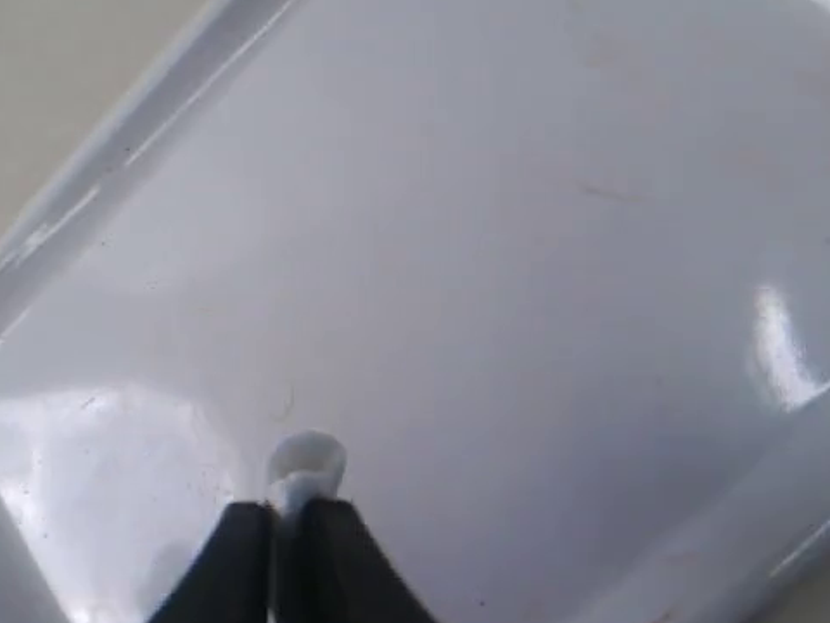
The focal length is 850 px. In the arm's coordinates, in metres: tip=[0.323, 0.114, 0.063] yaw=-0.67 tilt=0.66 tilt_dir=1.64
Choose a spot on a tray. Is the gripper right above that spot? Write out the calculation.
Tray: pixel (521, 217)
Where the gripper would land: (448, 517)
Error right in the image ≈ 0.016 m
Error up in the image ≈ 0.069 m
Image right, in the arm's axes = (cos(yaw), sin(yaw)) = (cos(-0.67), sin(-0.67)) = (0.784, -0.621)
Image up, in the arm's axes = (-sin(yaw), cos(yaw)) = (0.621, 0.784)
Move = error right · image right + error up · image up = 0.016 · (0.784, -0.621) + 0.069 · (0.621, 0.784) = (0.055, 0.044) m
Target = tip + move = (0.323, 0.114) + (0.055, 0.044) = (0.378, 0.158) m
Distance to move = √(0.055² + 0.044²) = 0.070 m
Lined up (within 0.02 m)? 0.070 ≥ 0.02, so no
